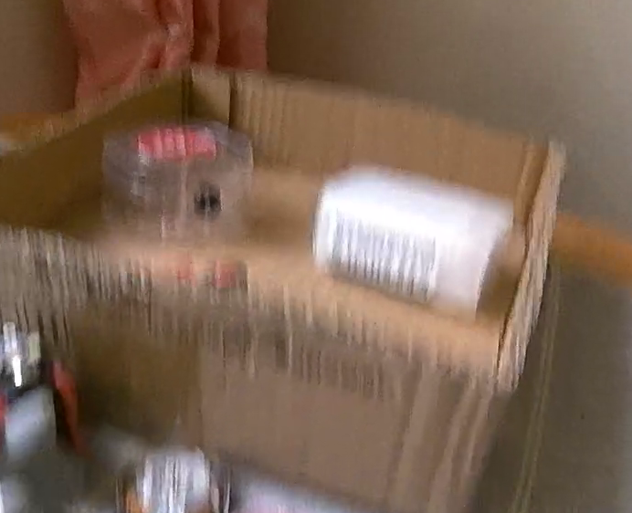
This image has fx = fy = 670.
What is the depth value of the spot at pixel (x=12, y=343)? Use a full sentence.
The range from the camera to the spot at pixel (x=12, y=343) is 22.4 cm.
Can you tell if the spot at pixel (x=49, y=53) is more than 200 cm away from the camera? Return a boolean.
False
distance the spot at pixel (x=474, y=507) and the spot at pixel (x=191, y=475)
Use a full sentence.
From the spot at pixel (x=474, y=507) to the spot at pixel (x=191, y=475) it is 10.8 cm.
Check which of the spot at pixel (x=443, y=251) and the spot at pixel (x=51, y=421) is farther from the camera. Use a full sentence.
Of the two, the spot at pixel (x=443, y=251) and the spot at pixel (x=51, y=421), the farther is the spot at pixel (x=443, y=251).
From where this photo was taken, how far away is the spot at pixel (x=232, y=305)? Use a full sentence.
The spot at pixel (x=232, y=305) appears at a camera distance of 20.4 cm.
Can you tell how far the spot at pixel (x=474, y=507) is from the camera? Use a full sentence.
The photo places the spot at pixel (x=474, y=507) at a depth of 24.1 cm.
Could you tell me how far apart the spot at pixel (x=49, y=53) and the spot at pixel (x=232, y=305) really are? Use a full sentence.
A string stretched from the spot at pixel (x=49, y=53) to the spot at pixel (x=232, y=305) would measure 72.5 cm.
